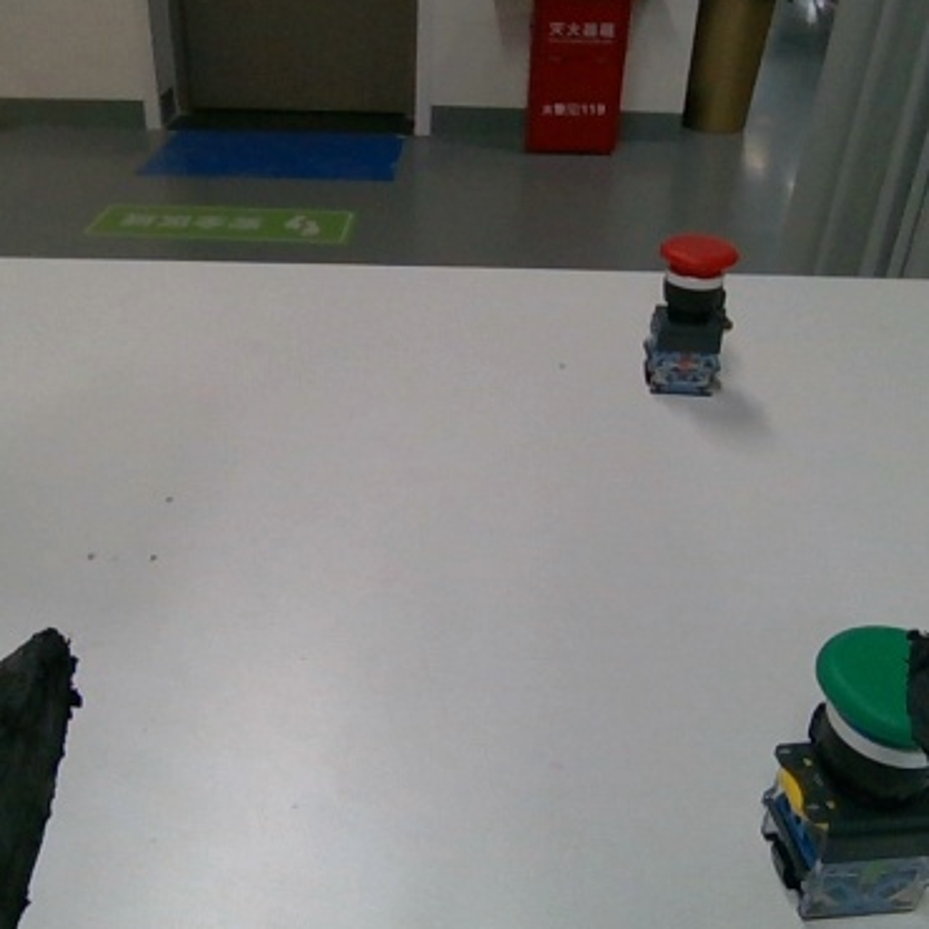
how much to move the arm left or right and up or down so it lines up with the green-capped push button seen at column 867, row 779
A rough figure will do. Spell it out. Right: eleven centimetres / down: twelve centimetres.
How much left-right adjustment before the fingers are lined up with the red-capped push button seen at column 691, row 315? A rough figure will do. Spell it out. Right: fourteen centimetres.
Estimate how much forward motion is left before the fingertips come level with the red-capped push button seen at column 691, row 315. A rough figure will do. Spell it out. Thirty-eight centimetres.
